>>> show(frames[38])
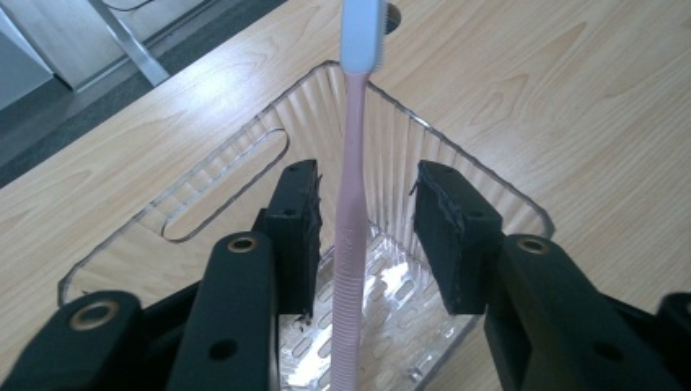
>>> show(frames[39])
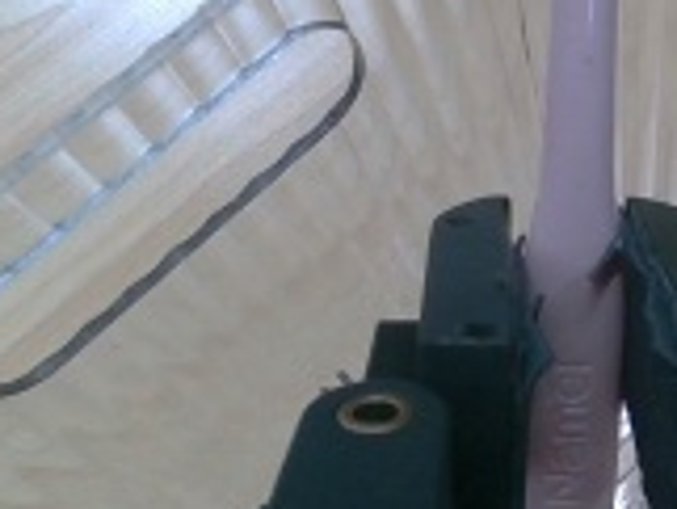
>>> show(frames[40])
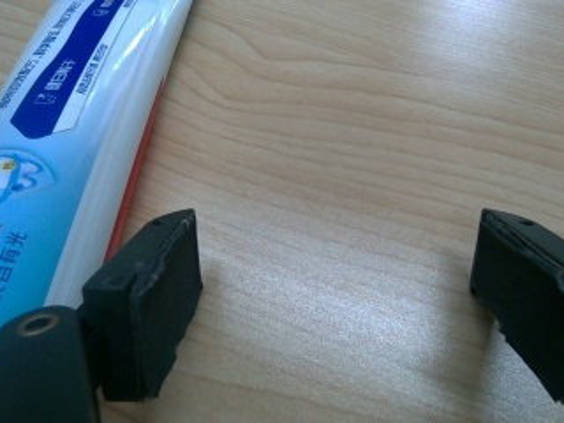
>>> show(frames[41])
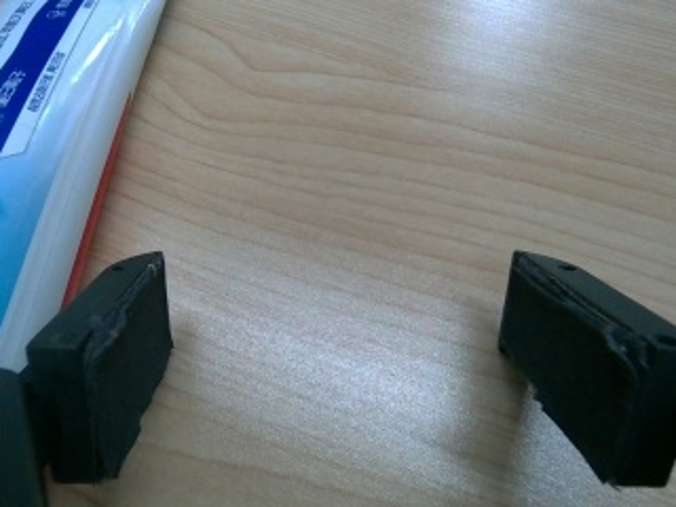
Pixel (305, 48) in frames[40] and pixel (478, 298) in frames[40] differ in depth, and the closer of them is pixel (478, 298) in frames[40].
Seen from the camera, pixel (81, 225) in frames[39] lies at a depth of 9.4 in.
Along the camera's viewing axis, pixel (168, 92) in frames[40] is 5.7 in out.
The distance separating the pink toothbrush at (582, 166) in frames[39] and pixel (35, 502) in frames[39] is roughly 6.2 in.
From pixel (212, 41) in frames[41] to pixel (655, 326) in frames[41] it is 5.9 in.
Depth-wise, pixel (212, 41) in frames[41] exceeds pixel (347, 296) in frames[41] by 1.7 in.
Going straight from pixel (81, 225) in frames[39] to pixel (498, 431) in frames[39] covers 7.0 in.
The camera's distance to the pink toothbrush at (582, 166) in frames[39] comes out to 3.6 in.
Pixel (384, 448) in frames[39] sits 2.8 in from the camera.
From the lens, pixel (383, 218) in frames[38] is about 7.8 in away.
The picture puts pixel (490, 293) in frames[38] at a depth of 3.2 in.
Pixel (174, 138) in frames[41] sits 5.2 in from the camera.
